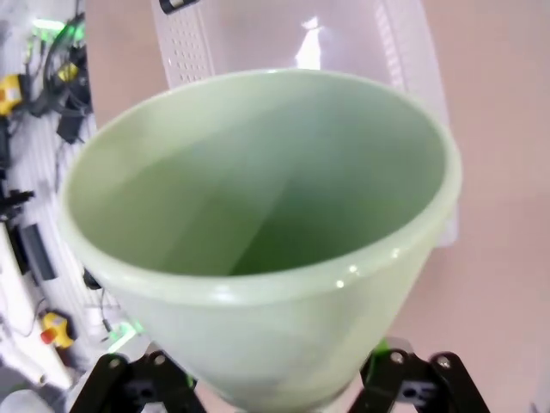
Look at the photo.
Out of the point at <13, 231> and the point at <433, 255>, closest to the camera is the point at <433, 255>.
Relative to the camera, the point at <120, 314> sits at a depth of 0.61m.
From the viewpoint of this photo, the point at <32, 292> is 0.67m away.
